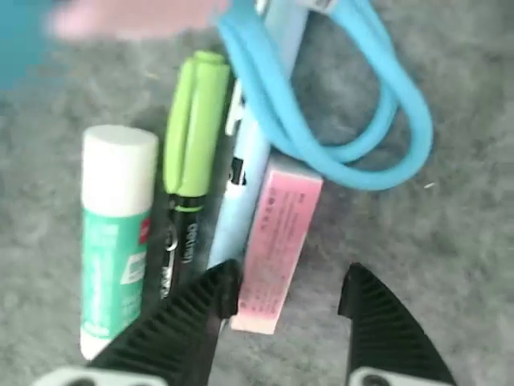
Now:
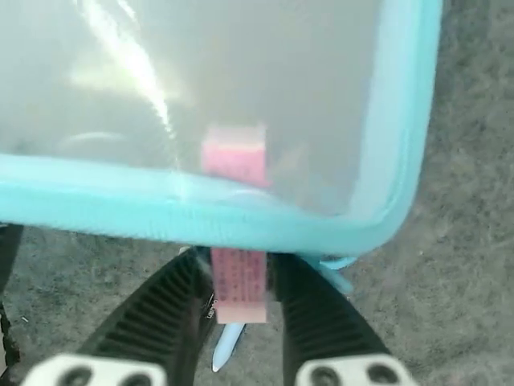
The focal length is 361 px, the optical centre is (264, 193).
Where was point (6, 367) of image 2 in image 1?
out of view
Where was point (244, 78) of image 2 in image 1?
out of view
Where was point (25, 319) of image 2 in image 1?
out of view
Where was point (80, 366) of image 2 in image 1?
on the gripper
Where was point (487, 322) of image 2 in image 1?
out of view
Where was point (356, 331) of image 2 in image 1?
on the gripper
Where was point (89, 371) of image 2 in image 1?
on the gripper
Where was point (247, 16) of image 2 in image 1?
out of view
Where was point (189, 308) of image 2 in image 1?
on the gripper
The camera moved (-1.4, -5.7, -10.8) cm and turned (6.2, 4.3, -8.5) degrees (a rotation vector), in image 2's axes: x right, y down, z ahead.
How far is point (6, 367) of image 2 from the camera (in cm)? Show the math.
Match in image 1: out of view, so can't triangulate
Depth ≈ 25.0 cm
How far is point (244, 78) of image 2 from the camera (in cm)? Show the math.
Match in image 1: out of view, so can't triangulate
Depth ≈ 17.6 cm
